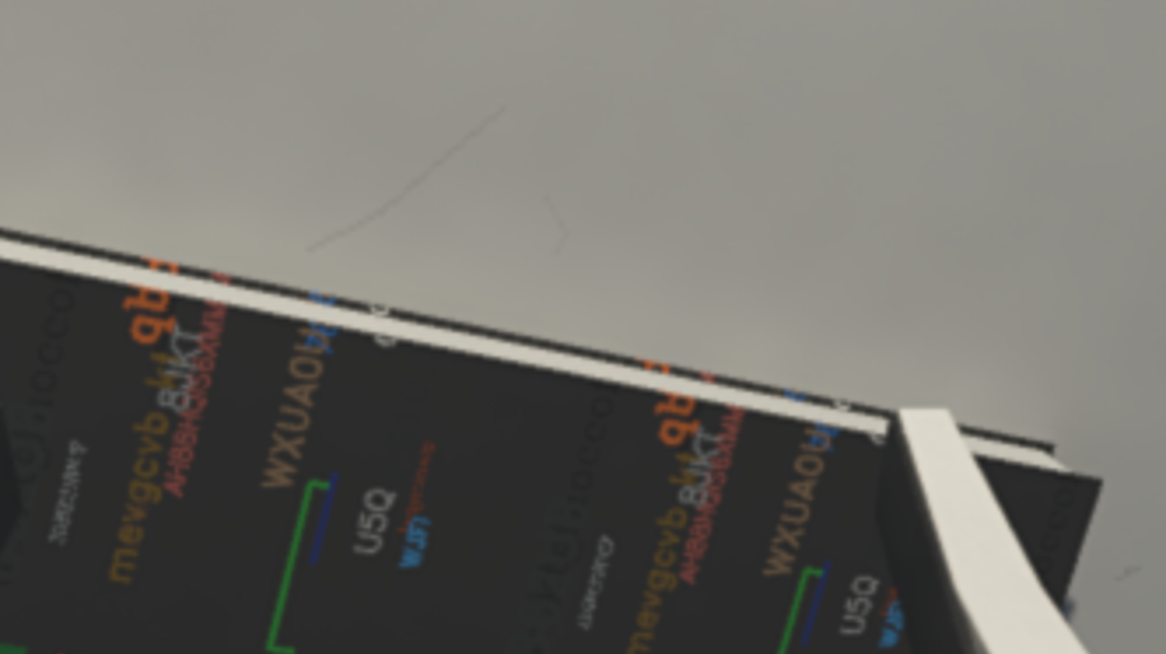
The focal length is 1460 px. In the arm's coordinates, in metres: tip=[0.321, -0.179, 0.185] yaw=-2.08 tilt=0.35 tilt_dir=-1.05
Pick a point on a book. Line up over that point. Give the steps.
Book: pixel (197, 613)
Spot straight below the gripper: (377, 206)
Offset right in the image ~ -0.028 m
Offset up in the image ~ -0.057 m
Image right, in the arm's axes = (cos(yaw), sin(yaw)) = (cos(-2.08), sin(-2.08)) = (-0.487, -0.873)
Image up, in the arm's axes = (-sin(yaw), cos(yaw)) = (0.873, -0.487)
Move = offset right * image right + offset up * image up = -0.028 * (-0.487, -0.873) + (-0.057) * (0.873, -0.487) = (-0.036, 0.052) m
Goal = tip + move = (0.321, -0.179) + (-0.036, 0.052) = (0.285, -0.127) m
Length of the move = sqrt((-0.036)**2 + 0.052**2) = 0.063 m
Already lined up (within 0.02 m)? 0.063 >= 0.02, so no
